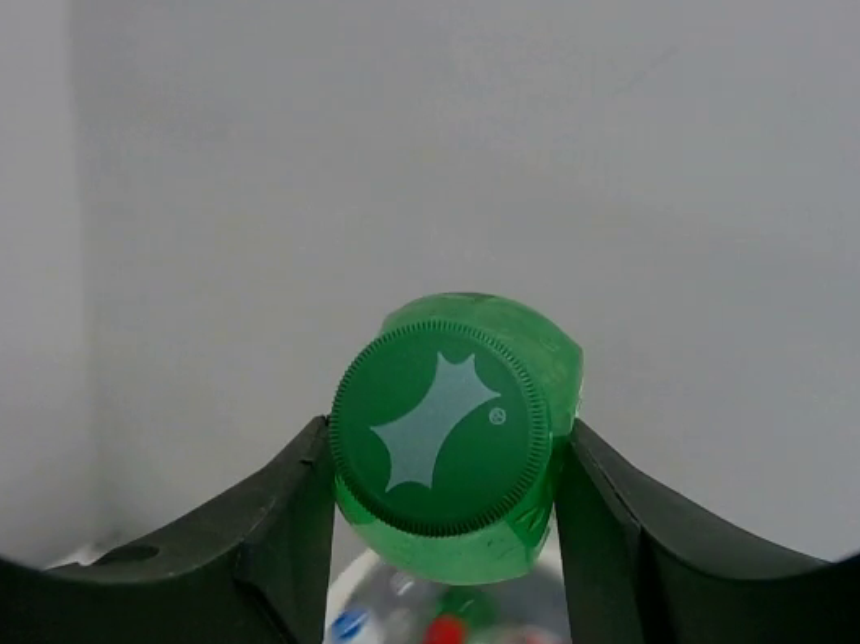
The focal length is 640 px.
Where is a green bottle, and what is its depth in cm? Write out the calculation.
Location: (454, 409)
Edges: (333, 405), (560, 462)
Span in the image = √((560 - 333)² + (462 - 405)²) = 234 px
True span ≈ 4.5 cm
Depth = focal length × true span / span in the image = 640 × 4.5 / 234 = 12.3 cm
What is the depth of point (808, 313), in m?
0.436
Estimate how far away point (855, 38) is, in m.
0.387
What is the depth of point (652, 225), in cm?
47.0
